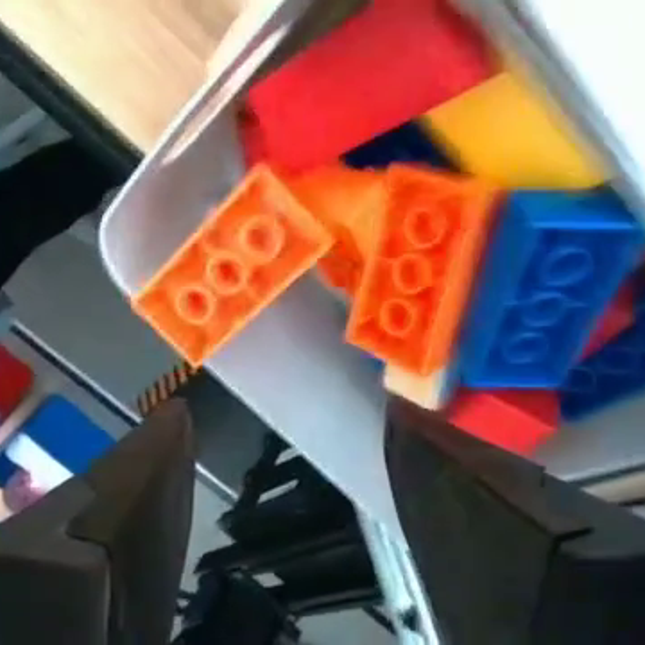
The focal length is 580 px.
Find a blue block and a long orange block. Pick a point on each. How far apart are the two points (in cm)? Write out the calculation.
Blue block: pixel (567, 242), depth ≈ 16.3 cm
Long orange block: pixel (257, 244), depth ≈ 18.6 cm
Difference in the image plane ≈ 8.7 cm
Depth difference = 18.6 - 16.3 = 2.3 cm
Straight-line distance = √(difference in the image plane² + depth difference²) = √(8.7² + 2.3²) = 9.0 cm
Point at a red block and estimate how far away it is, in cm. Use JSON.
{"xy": [404, 56], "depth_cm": 14.3}
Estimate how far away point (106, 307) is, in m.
1.927
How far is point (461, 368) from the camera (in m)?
0.203
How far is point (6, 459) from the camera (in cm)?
218.8
